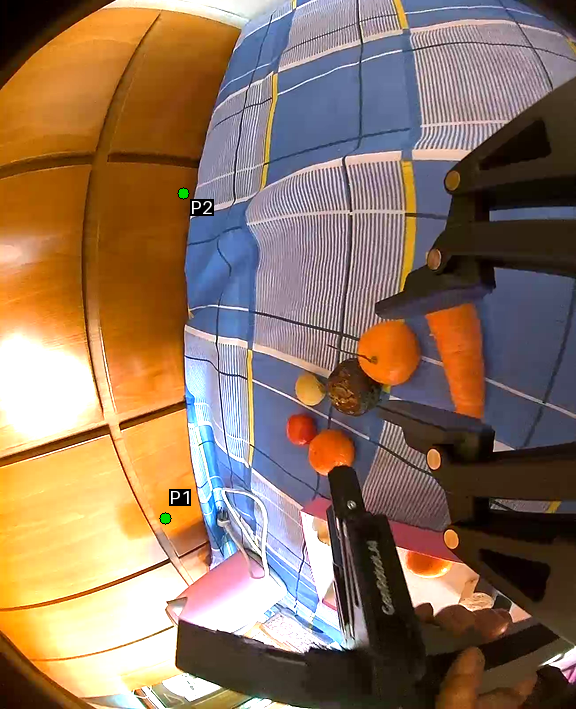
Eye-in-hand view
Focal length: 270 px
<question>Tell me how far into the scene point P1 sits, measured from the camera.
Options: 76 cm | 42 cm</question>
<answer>42 cm</answer>
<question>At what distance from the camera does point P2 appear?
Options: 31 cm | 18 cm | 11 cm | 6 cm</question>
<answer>31 cm</answer>
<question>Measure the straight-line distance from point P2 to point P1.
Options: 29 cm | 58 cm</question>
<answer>58 cm</answer>
